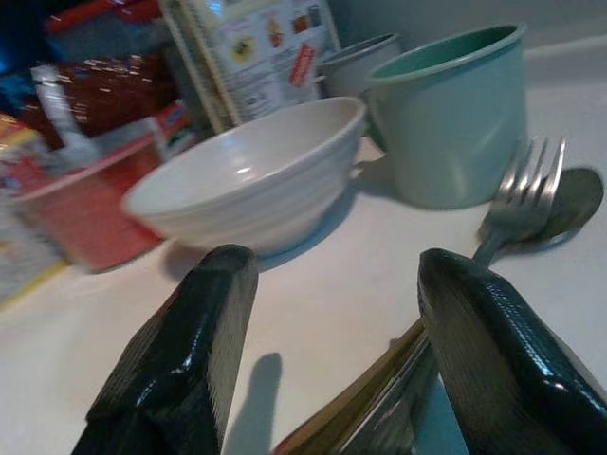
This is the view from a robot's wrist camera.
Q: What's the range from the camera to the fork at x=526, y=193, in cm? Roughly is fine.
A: 20 centimetres
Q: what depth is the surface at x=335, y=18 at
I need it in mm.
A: 459 millimetres
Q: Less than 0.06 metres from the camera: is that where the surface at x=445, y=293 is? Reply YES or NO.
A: NO
